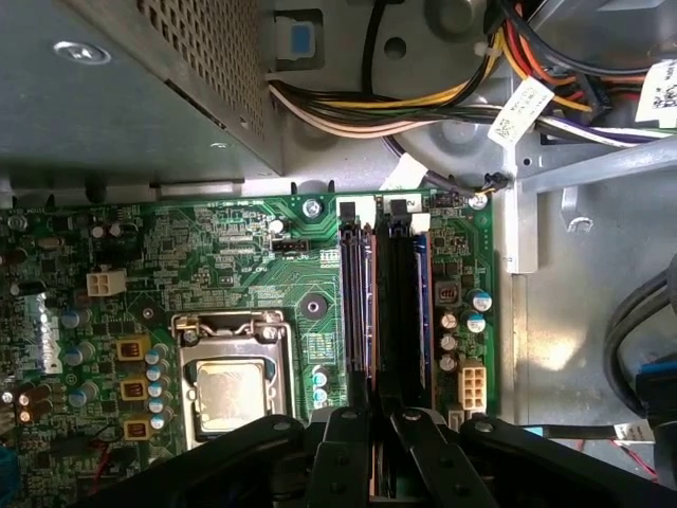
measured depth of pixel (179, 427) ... 190 mm.
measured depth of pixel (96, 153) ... 120 mm.
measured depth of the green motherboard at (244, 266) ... 186 mm.
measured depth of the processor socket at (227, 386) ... 185 mm.
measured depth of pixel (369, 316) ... 164 mm.
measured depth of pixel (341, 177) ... 192 mm.
